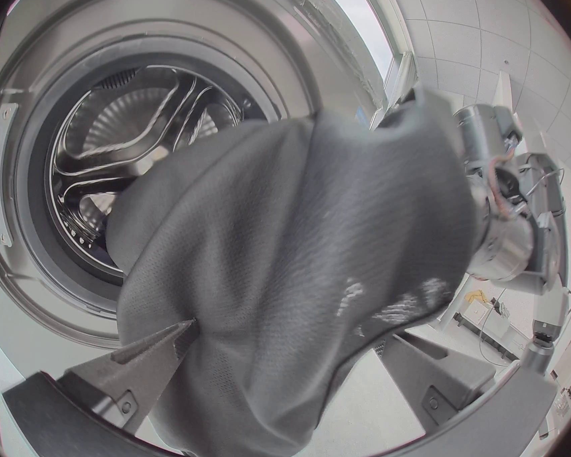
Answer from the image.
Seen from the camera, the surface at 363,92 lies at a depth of 249 millimetres.
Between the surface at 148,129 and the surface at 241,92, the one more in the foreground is the surface at 241,92.
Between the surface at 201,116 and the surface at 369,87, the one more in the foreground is the surface at 369,87.
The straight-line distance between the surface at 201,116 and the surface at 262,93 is 303 millimetres.
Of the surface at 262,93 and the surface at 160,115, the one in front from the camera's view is the surface at 262,93.
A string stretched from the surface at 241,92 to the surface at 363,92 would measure 230 millimetres.
